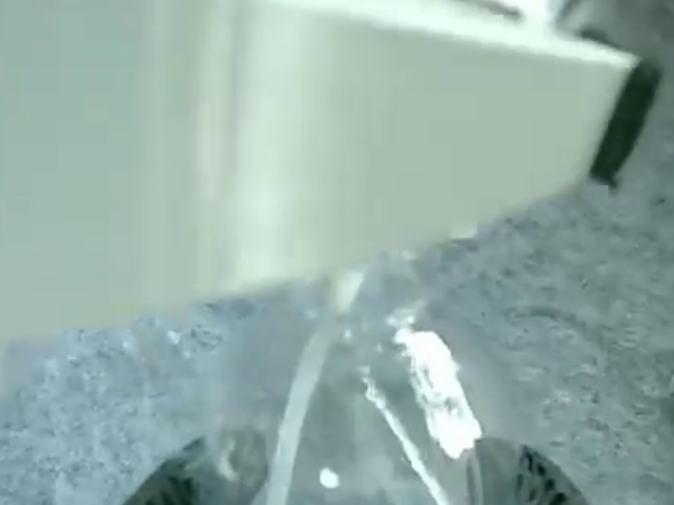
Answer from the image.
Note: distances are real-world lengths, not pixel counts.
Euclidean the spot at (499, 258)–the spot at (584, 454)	8.9cm
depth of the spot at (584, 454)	22.9cm
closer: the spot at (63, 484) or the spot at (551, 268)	the spot at (63, 484)
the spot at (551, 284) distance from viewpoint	27.9cm
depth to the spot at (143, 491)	10.2cm
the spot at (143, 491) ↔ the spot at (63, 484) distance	15.7cm
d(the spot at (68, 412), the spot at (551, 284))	18.1cm
